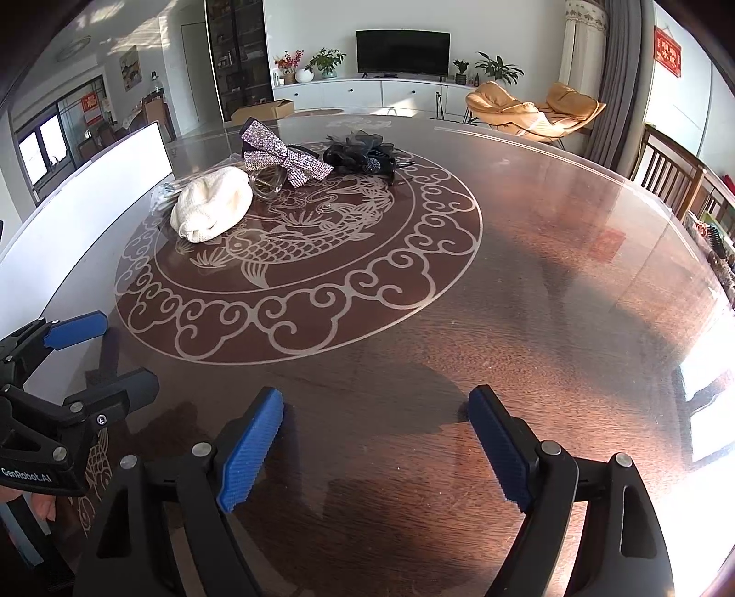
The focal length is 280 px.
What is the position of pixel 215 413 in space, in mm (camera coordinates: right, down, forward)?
(-75, 46, 114)

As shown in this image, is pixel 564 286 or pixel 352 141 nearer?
pixel 564 286

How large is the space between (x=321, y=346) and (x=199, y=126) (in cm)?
491.9

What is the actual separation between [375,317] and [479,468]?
0.089 meters

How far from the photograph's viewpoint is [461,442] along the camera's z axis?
0.347 feet

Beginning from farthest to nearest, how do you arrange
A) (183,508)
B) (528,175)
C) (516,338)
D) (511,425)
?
(528,175), (516,338), (511,425), (183,508)

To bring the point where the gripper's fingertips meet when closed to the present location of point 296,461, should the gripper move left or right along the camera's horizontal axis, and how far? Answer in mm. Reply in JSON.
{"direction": "left", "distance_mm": 32}

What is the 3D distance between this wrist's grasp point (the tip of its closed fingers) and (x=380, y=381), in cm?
0.9

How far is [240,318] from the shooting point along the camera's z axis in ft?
0.485

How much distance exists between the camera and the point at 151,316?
150 mm

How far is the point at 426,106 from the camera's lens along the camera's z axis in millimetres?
1985

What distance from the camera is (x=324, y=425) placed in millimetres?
112

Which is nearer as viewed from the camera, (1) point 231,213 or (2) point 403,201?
(1) point 231,213

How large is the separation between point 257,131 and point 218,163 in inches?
7.86

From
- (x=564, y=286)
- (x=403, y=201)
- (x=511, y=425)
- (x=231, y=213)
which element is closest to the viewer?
(x=511, y=425)

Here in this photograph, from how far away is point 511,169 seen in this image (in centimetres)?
27.6

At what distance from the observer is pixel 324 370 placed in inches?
5.04

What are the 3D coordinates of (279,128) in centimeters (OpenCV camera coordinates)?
(-16.8, -33.6, 40.7)

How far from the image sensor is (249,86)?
2162 mm

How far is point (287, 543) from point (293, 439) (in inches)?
1.82

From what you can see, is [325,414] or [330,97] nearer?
[325,414]

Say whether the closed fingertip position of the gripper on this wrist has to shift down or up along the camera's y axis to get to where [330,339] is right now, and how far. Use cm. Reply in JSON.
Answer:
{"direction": "up", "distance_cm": 2.5}

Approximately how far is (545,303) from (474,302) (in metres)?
0.049

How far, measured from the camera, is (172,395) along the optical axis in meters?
0.118

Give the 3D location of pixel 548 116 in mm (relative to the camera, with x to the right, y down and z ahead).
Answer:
(1102, -1249, 1186)

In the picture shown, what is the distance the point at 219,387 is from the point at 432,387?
102 millimetres

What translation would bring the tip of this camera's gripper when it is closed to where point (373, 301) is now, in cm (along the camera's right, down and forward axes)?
(-0.1, -4.4, 2.4)
